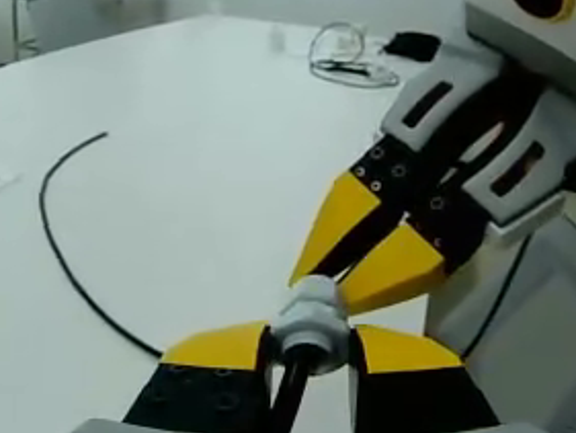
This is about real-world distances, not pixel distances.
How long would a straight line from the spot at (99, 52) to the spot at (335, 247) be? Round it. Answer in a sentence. The distance separating the spot at (99, 52) and the spot at (335, 247) is roughly 136 centimeters.
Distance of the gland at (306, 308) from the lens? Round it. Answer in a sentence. Along the camera's viewing axis, the gland at (306, 308) is 13 centimeters out.
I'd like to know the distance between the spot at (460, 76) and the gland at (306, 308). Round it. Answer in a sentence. As the crow flies, the spot at (460, 76) to the gland at (306, 308) is 12 centimeters.
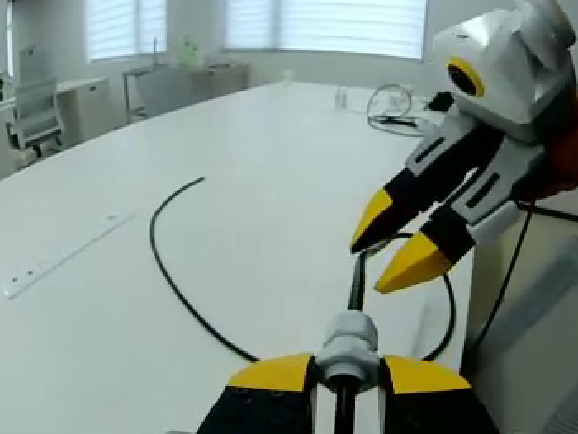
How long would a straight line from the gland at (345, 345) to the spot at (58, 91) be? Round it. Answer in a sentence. The distance separating the gland at (345, 345) and the spot at (58, 91) is roughly 378 centimeters.
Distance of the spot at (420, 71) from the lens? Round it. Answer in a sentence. Along the camera's viewing axis, the spot at (420, 71) is 212 centimeters out.
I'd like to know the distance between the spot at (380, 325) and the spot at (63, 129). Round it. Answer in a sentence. As the crow flies, the spot at (380, 325) to the spot at (63, 129) is 355 centimeters.
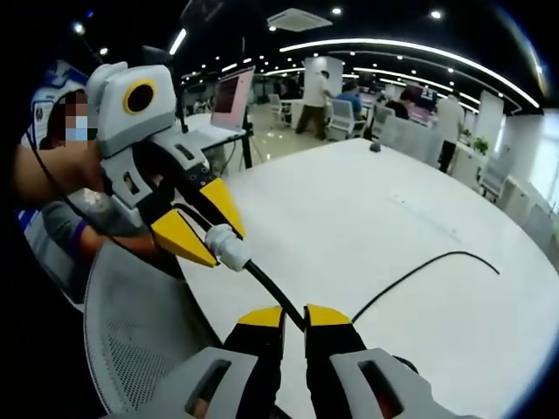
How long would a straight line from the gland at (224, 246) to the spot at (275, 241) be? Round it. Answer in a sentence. The distance separating the gland at (224, 246) and the spot at (275, 241) is roughly 29 centimeters.
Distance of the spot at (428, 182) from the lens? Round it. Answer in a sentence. Along the camera's viewing axis, the spot at (428, 182) is 64 centimeters out.
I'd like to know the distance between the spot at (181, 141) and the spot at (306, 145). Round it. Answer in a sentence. As the crow flies, the spot at (181, 141) to the spot at (306, 145) is 326 centimeters.
